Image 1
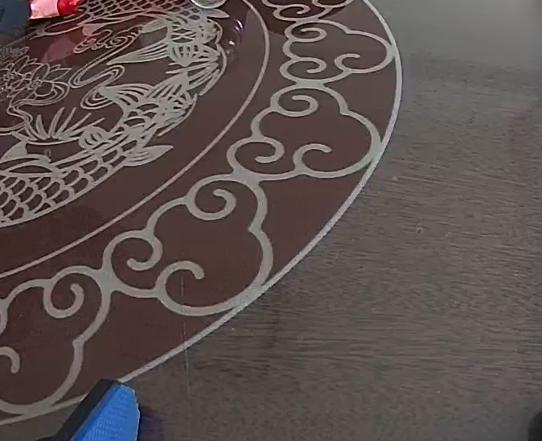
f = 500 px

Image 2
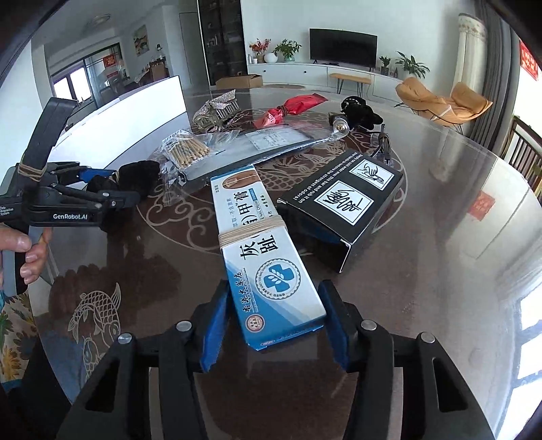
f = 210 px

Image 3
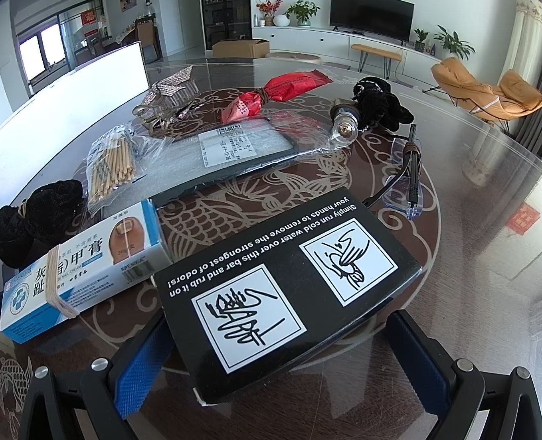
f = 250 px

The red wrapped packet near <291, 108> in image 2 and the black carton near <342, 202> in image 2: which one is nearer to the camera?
the black carton

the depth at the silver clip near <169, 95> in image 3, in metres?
0.206 meters

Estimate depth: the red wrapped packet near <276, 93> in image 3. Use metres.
0.234 meters

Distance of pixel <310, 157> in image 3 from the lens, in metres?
0.199 meters

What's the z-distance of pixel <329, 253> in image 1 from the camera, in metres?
0.142 meters

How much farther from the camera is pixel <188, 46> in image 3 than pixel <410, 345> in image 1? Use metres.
3.501 meters

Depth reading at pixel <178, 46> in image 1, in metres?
0.226 meters

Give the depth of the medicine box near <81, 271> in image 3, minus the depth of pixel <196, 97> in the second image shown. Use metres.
-0.432 meters

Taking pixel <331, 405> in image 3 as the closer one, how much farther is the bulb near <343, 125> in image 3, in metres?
0.106 meters

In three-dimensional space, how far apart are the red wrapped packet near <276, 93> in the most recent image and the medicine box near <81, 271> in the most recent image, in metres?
0.233 meters

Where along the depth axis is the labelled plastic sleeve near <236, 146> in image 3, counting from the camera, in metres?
0.190 meters

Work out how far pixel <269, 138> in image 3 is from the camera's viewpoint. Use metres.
0.196 meters

